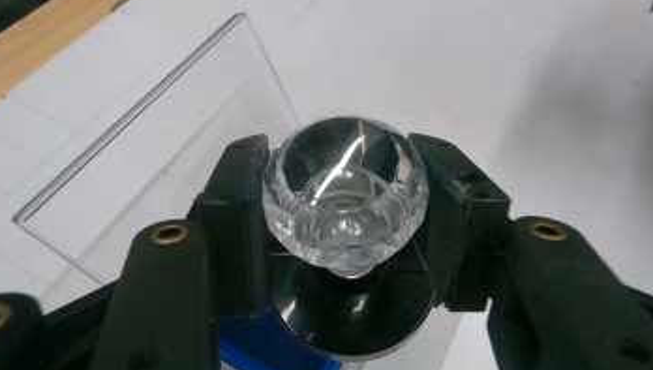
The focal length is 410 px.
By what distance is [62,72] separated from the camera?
1.021ft

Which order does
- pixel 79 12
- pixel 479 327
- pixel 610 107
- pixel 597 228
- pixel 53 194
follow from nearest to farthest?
pixel 53 194 < pixel 479 327 < pixel 597 228 < pixel 610 107 < pixel 79 12

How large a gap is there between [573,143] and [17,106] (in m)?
0.39

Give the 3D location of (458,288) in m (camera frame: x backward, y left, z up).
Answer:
(-0.086, -0.028, -0.022)

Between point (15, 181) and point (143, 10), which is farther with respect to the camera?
point (143, 10)

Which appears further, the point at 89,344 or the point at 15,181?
the point at 15,181

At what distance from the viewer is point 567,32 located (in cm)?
34.1

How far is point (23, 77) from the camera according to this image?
1.084 feet

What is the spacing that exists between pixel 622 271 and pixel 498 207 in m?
0.20

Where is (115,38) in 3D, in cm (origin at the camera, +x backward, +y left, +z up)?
(-33.4, 17.4, 12.1)

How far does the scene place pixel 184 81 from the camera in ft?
0.62

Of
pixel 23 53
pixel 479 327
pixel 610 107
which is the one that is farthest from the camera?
pixel 23 53

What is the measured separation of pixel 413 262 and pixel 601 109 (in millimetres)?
263

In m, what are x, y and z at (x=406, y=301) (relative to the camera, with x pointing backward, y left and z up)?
(-0.104, -0.020, -0.030)

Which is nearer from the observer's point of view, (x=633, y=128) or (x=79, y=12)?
(x=633, y=128)

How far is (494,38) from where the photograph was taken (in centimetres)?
33.6

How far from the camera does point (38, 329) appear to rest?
58mm

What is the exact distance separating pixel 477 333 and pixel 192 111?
0.23 metres

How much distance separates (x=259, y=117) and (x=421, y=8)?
0.18 meters

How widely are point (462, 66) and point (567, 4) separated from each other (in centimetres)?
13.3

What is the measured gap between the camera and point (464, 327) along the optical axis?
0.21m

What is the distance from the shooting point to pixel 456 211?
0.268ft

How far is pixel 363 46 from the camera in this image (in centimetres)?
33.1
